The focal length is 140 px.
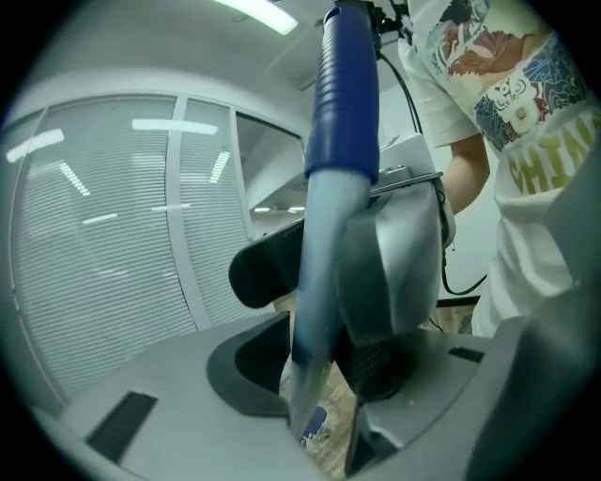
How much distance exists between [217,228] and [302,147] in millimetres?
1534

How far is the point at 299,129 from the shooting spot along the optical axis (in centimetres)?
164.1

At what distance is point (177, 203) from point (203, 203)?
16.6 centimetres

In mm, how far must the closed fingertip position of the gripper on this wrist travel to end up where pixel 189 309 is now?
962

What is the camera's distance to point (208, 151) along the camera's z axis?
85.4 cm

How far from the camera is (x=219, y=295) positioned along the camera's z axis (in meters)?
0.822

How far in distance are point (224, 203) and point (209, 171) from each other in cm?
26.8

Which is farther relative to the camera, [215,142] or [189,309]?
[215,142]

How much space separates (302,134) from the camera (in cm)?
167.4

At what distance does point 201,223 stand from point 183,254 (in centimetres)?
22.9

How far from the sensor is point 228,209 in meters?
0.958

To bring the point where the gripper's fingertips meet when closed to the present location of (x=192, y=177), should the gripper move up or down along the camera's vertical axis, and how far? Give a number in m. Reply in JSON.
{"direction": "up", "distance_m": 0.487}

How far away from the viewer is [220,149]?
3.041 feet

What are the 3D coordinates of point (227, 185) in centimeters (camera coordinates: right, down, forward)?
(-57.5, -41.9, 96.4)

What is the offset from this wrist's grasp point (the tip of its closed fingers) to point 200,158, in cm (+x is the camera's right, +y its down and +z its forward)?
(-75.7, -65.4, 70.4)

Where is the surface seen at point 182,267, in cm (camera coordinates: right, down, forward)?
(-71.8, 15.8, 68.7)

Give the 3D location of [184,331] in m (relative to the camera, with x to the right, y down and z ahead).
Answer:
(-0.710, 0.541, 0.613)

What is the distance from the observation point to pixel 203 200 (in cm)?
82.8

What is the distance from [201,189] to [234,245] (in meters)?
0.460

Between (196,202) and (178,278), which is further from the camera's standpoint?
(196,202)

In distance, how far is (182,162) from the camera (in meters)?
0.724

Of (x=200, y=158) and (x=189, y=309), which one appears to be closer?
(x=189, y=309)

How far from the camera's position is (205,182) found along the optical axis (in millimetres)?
842

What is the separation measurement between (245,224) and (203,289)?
55.1 cm
